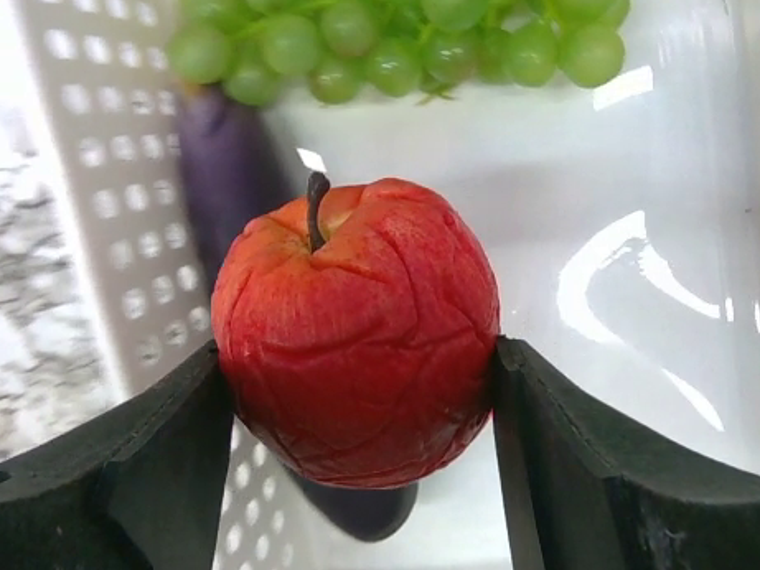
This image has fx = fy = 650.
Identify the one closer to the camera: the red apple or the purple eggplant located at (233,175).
The red apple.
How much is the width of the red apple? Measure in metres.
0.058 m.
